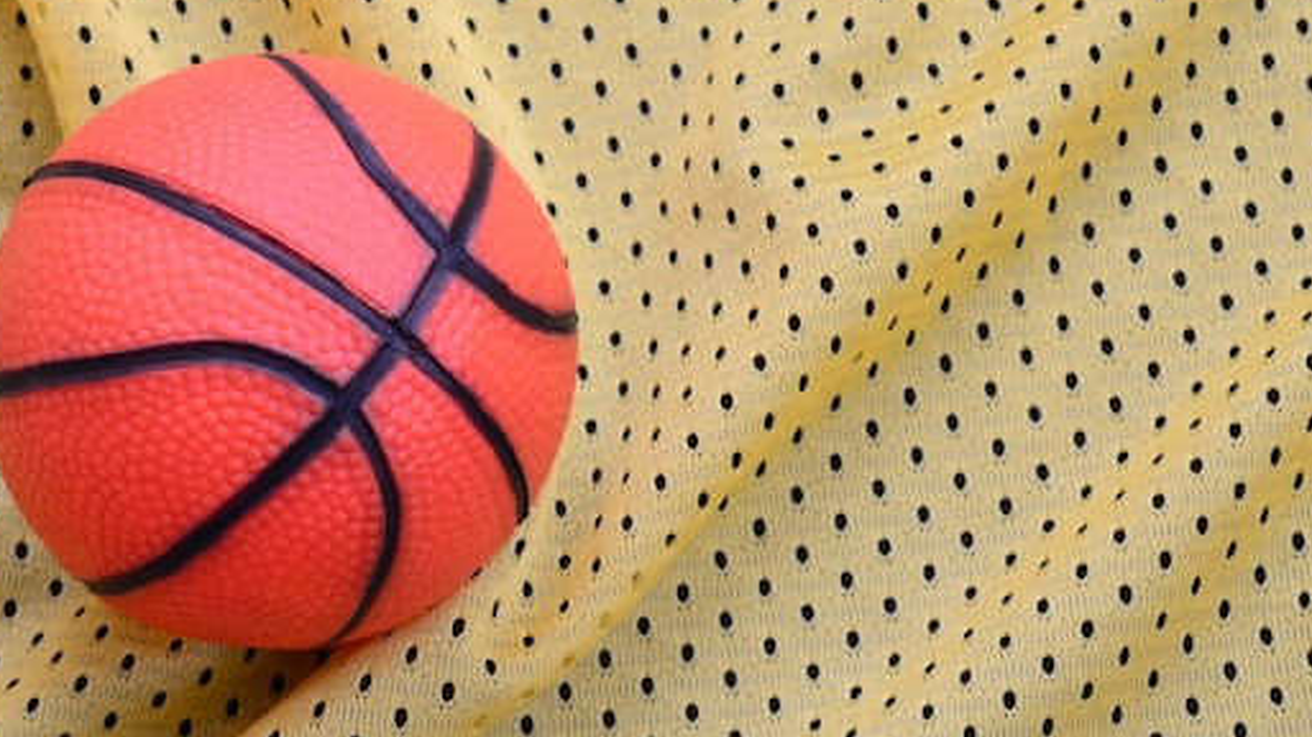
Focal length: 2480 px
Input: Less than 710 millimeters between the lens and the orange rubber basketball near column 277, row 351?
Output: yep
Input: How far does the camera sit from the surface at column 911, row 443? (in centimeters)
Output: 39.0
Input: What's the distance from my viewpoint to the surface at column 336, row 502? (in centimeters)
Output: 31.1
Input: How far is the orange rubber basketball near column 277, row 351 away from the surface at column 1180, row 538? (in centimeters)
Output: 14.6
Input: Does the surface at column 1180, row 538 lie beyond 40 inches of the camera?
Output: nope
